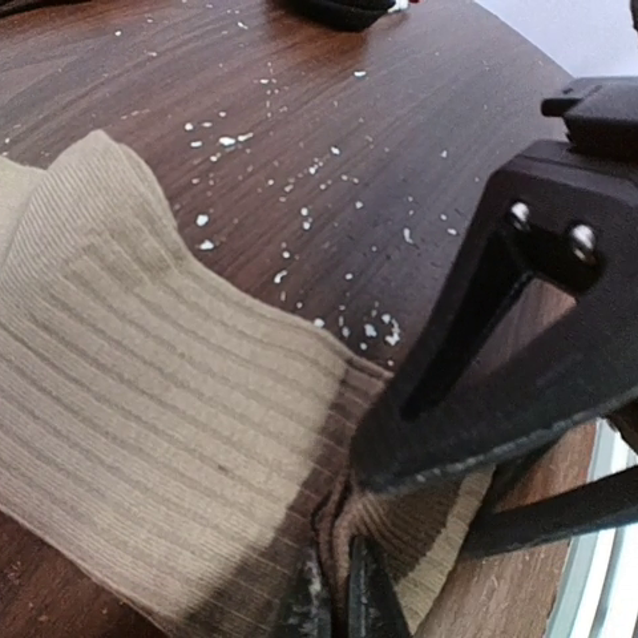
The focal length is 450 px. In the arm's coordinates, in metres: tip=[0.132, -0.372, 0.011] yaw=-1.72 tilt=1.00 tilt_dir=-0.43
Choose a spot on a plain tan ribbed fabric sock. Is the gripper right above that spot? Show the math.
Plain tan ribbed fabric sock: pixel (158, 419)
Spot straight below the gripper: (331, 560)
Gap right in the picture ≈ -0.044 m
Gap up in the picture ≈ 0.030 m
Picture right, in the arm's axes = (cos(yaw), sin(yaw)) = (cos(-1.72), sin(-1.72)) = (-0.149, -0.989)
Picture up, in the arm's axes = (-sin(yaw), cos(yaw)) = (0.989, -0.149)
Move = gap right · picture right + gap up · picture up = -0.044 · (-0.149, -0.989) + 0.030 · (0.989, -0.149) = (0.036, 0.039) m
Goal = tip + move = (0.132, -0.372) + (0.036, 0.039) = (0.168, -0.333) m
Distance to move = √(0.036² + 0.039²) = 0.053 m
Lined up (within 0.02 m)? 0.053 ≥ 0.02, so no
